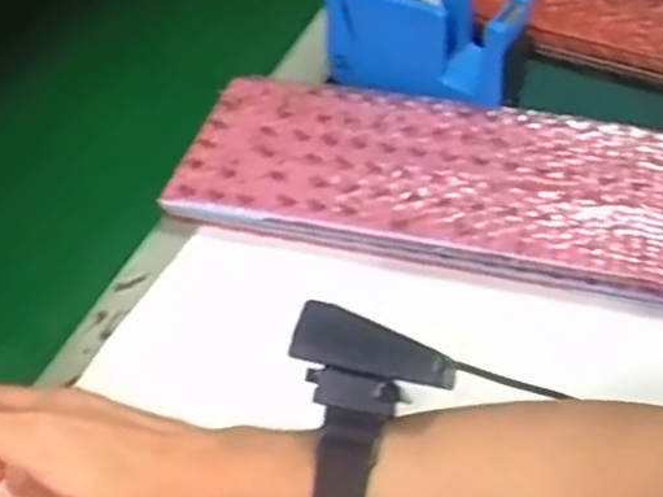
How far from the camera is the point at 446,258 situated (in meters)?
0.485

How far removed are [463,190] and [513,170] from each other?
0.034 meters

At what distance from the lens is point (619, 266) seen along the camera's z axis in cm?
45.3

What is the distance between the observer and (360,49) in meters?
0.585

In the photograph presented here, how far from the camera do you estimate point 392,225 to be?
490 mm

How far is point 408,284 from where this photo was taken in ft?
1.664

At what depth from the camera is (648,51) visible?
0.578 meters

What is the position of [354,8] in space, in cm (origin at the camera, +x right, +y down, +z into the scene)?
(1.5, -15.6, 56.0)

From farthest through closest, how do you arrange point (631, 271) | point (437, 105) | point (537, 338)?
1. point (437, 105)
2. point (537, 338)
3. point (631, 271)

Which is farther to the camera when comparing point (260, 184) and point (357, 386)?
point (260, 184)

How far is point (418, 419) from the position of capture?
37.9cm

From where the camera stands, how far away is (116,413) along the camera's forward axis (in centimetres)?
38.6

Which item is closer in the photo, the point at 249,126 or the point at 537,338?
the point at 537,338

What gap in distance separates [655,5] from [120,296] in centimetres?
42.0

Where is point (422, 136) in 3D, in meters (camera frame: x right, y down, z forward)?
(0.057, -0.070, 0.540)

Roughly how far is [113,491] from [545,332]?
258 millimetres

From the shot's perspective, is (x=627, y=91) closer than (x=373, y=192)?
No

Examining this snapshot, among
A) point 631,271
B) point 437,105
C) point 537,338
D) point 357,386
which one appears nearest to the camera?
point 357,386

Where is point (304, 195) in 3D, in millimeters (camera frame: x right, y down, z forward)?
(-16, -32, 517)

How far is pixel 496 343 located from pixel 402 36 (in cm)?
20.7

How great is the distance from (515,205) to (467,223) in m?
0.031

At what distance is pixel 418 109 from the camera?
551mm

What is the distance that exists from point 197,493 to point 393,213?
0.200 meters
